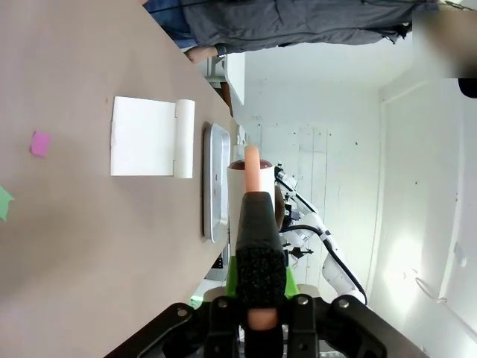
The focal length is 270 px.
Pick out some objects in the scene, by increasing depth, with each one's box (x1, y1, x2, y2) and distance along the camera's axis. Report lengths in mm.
- pink sticky note: [31, 131, 51, 157], 197 mm
- white paper towel roll: [174, 99, 195, 178], 349 mm
- gray metal tray: [203, 124, 230, 242], 907 mm

